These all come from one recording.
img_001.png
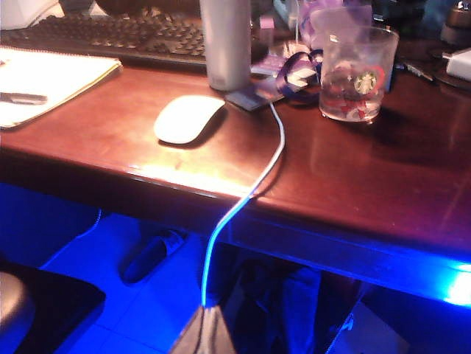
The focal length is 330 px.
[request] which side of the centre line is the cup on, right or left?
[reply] Right.
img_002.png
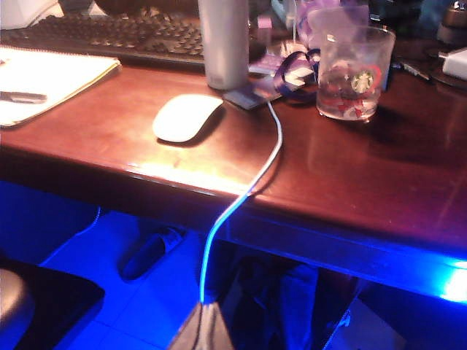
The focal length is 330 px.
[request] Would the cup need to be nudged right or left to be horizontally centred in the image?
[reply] Left.
